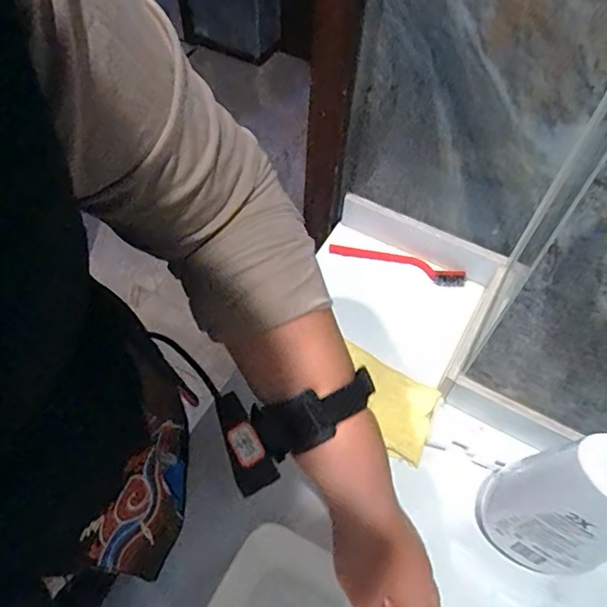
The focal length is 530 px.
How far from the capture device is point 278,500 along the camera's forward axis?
490 mm

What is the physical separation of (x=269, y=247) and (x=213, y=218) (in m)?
0.040

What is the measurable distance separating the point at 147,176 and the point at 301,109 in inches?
13.58

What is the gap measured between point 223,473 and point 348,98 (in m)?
0.391

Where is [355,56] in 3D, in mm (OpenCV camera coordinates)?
(49, -235, 508)

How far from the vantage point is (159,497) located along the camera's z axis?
1.194 ft

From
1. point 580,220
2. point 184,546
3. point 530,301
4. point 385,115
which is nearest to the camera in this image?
point 580,220

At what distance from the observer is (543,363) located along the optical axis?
0.450m

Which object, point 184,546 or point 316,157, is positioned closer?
point 184,546

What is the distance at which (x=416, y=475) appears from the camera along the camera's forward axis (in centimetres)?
52.1

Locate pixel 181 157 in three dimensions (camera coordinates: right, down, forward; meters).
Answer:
(-0.067, -0.080, 0.294)

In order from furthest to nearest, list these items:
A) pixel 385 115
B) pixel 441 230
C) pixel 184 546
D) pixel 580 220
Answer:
pixel 441 230
pixel 385 115
pixel 184 546
pixel 580 220

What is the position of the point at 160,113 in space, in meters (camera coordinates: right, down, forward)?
(-0.073, -0.096, 0.271)

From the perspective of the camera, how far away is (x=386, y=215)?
0.641 metres

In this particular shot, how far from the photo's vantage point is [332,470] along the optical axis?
0.364 meters

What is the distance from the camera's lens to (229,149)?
32.5 cm

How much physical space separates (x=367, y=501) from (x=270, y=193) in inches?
8.60

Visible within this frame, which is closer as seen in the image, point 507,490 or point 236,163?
point 236,163

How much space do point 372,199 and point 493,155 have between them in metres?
0.158

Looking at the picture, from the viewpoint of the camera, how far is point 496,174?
21.15 inches

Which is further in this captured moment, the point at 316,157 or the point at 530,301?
the point at 316,157

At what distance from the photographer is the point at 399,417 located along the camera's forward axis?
1.720 ft

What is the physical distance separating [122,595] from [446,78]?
531 millimetres
